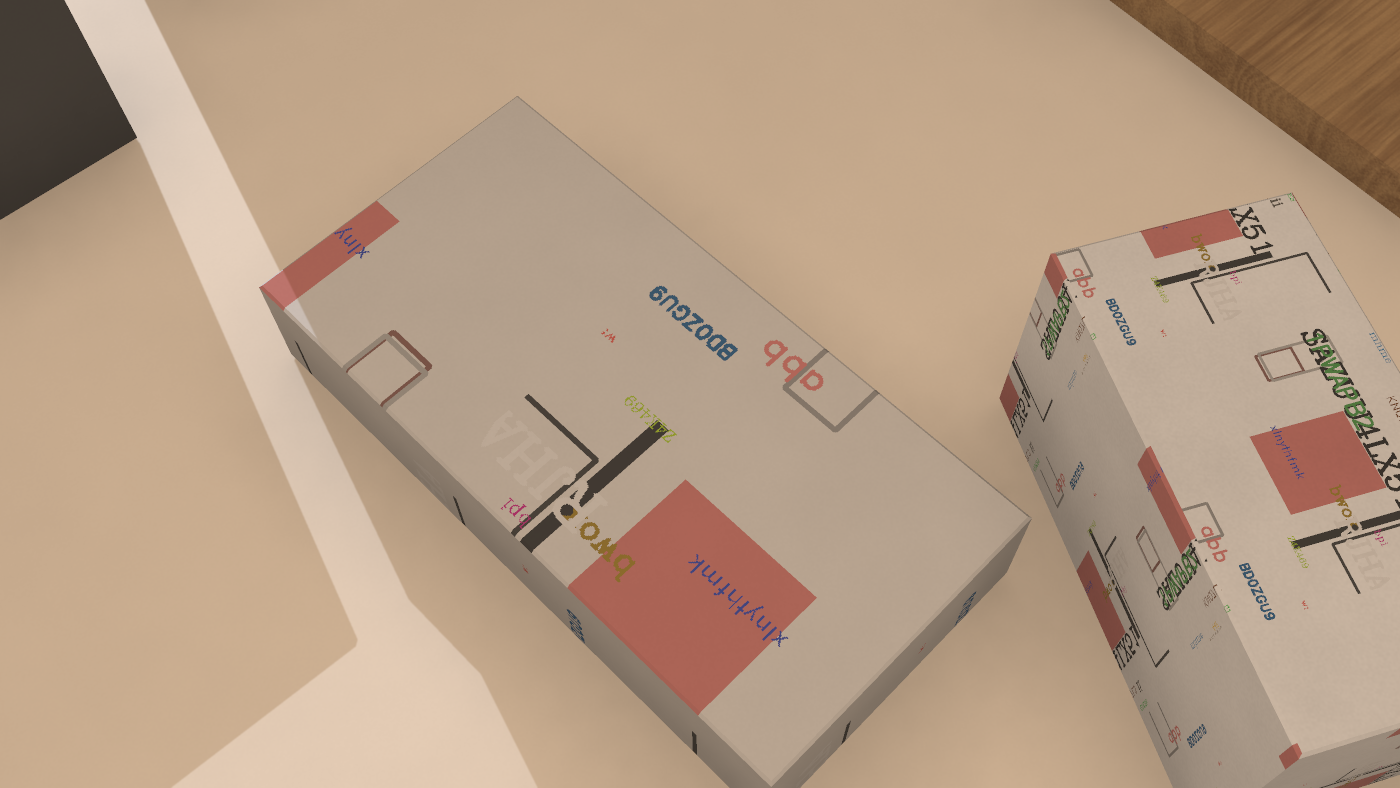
the box located at (647, 445) depth (millimetres) = 367
point (78, 617) depth (from camera) (millimetres) = 384
point (1329, 636) depth from viewpoint (millimetres) = 304
point (381, 117) camera depth (millimetres) = 463
Euclidean point (537, 528)–the box located at (647, 445) (millimetres) = 34
point (1006, 6) camera range (millimetres) = 484
